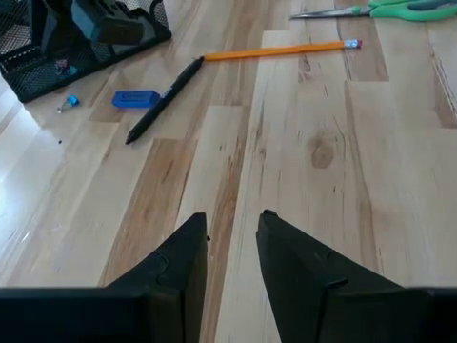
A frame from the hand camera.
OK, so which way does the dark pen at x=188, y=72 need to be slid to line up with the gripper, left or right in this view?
Right
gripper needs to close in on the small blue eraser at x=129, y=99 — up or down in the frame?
Up
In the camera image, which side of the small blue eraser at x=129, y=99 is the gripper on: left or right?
Right
